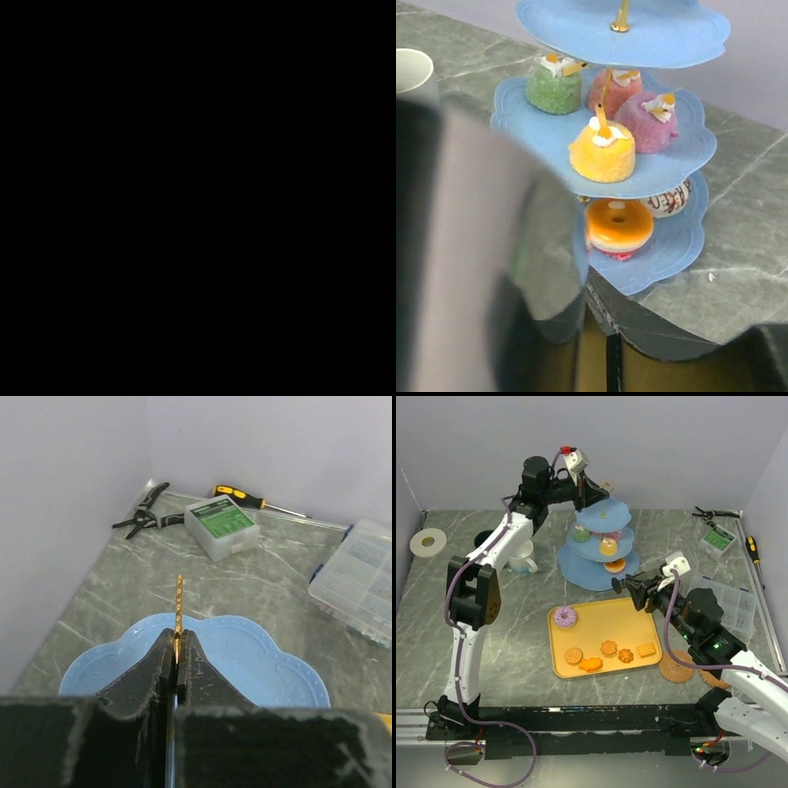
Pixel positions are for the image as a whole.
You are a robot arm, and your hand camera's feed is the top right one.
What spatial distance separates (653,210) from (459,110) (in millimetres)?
298

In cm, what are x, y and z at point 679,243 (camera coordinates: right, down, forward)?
(8.6, 4.9, 46.0)

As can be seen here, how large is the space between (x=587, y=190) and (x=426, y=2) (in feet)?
1.89

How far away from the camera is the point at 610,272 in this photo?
1.400ft

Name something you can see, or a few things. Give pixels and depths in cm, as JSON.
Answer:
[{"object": "orange doughnut", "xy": [616, 224], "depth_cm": 42.3}]

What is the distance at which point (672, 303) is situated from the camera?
0.43 metres

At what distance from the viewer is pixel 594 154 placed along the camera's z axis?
0.35 m

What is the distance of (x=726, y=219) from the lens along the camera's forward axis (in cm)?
50.0

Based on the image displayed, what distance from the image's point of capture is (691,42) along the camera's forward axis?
0.33 metres

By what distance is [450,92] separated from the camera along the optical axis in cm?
59.7

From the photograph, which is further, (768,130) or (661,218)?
(768,130)

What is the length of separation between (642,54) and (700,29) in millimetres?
52

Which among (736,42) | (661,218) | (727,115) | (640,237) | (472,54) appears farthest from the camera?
(472,54)

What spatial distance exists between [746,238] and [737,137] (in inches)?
6.26

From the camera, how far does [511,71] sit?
0.64m

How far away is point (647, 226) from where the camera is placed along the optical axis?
430 mm

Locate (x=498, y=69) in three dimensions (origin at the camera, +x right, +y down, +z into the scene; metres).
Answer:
(-0.140, -0.187, 0.639)

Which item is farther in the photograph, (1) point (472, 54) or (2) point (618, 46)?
(1) point (472, 54)
